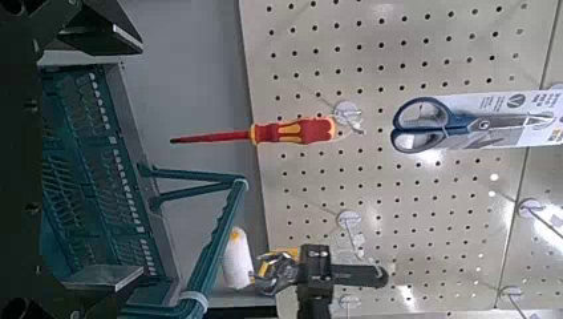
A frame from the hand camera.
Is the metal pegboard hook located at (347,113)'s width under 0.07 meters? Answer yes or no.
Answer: Yes
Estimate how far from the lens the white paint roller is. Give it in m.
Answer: 0.386 meters
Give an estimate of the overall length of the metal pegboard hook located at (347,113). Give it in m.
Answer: 0.044 meters
